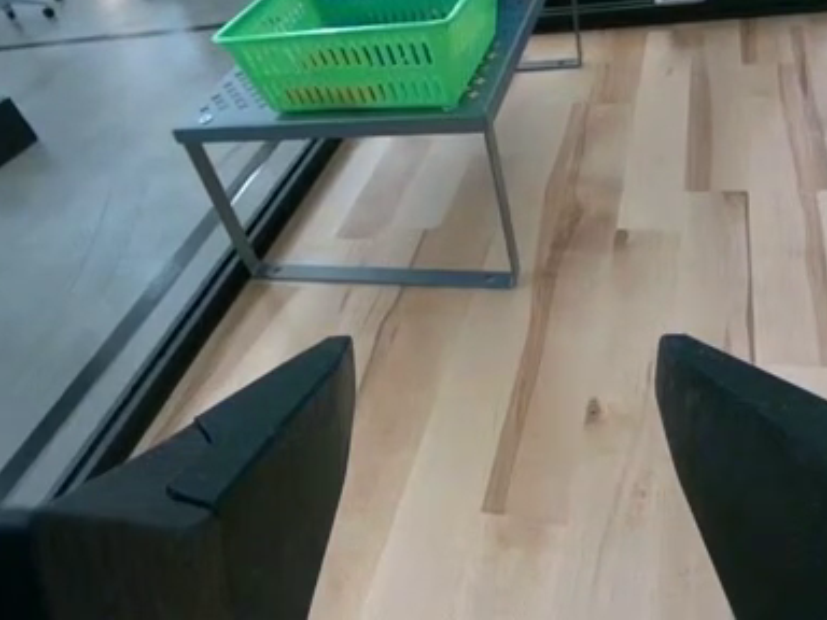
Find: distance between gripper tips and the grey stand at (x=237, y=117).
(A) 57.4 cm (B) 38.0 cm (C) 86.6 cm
B
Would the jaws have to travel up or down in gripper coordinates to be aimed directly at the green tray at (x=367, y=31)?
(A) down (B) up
B
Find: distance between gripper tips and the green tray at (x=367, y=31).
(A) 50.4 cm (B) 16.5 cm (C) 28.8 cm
C
